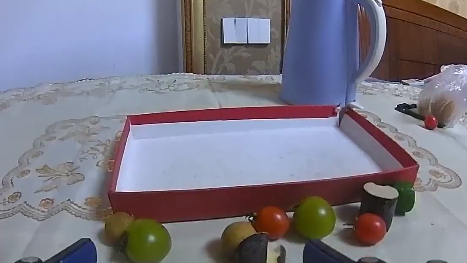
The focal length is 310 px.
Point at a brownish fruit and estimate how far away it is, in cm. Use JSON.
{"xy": [117, 222], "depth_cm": 23.9}
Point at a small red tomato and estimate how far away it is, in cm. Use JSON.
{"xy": [369, 226], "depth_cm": 22.7}
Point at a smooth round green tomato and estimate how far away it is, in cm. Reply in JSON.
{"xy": [313, 216], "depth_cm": 23.4}
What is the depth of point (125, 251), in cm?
21.7
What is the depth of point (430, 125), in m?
0.461
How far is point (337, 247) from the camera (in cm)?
23.4
